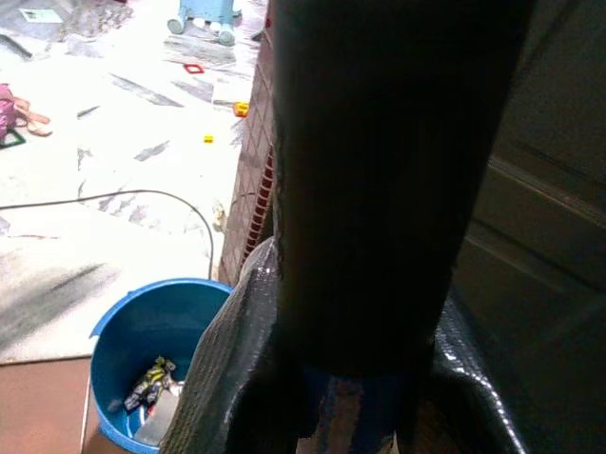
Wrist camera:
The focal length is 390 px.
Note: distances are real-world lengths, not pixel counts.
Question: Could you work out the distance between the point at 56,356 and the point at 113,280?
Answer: Roughly 195 millimeters.

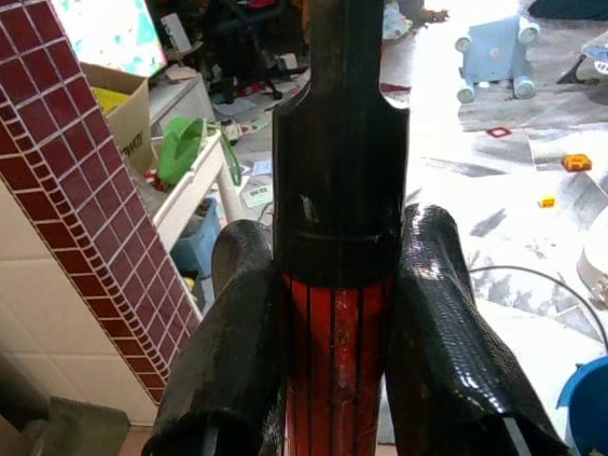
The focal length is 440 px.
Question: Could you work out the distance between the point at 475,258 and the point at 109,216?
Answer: Roughly 910 millimeters.

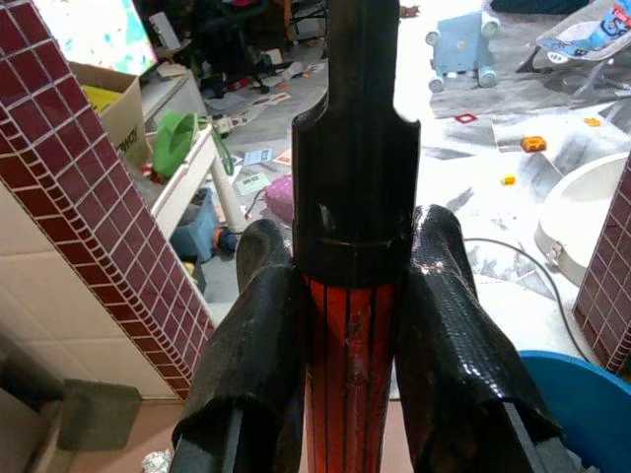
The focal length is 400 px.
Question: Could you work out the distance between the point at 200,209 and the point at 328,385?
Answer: Roughly 1234 millimeters.

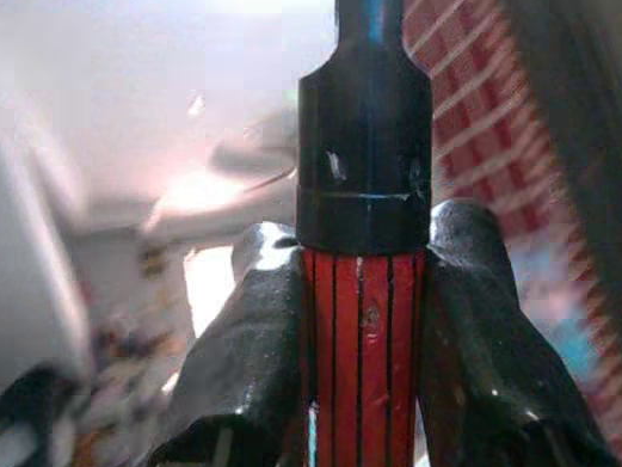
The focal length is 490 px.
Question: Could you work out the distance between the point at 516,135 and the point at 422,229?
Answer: Roughly 598 millimeters.

